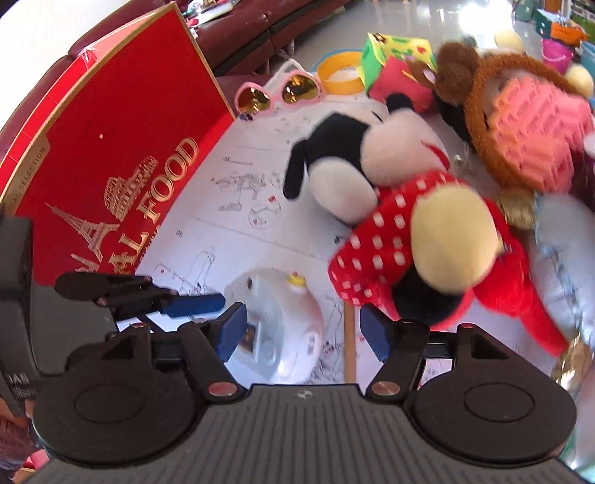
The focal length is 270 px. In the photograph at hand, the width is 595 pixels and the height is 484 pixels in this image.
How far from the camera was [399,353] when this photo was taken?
7.3 cm

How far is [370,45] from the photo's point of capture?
249 mm

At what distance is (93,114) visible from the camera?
0.190 metres

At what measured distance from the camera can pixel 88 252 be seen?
23.7 cm

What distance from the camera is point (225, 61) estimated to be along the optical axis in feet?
3.467

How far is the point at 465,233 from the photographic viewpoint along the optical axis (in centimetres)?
8.8

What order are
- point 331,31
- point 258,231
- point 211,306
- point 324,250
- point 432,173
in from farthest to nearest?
point 331,31 → point 258,231 → point 324,250 → point 211,306 → point 432,173

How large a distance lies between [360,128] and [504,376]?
0.504ft

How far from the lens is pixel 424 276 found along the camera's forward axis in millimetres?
106

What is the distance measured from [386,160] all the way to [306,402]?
13.2 cm

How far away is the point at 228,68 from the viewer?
1088 mm

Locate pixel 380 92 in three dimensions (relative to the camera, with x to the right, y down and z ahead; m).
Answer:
(0.076, -0.152, 0.247)

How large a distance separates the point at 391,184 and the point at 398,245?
0.140 feet

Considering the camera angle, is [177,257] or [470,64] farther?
[177,257]

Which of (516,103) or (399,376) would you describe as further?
(516,103)

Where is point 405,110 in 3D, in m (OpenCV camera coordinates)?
(0.068, -0.091, 0.167)

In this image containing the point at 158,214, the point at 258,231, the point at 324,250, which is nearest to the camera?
the point at 324,250

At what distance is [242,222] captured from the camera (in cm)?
27.7

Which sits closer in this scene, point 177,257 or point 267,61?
point 177,257

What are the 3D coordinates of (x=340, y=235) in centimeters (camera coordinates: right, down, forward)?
(3.0, -0.6, 23.8)

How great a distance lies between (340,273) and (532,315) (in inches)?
4.49

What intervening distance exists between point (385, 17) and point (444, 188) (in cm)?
218.0

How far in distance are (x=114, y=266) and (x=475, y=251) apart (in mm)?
346
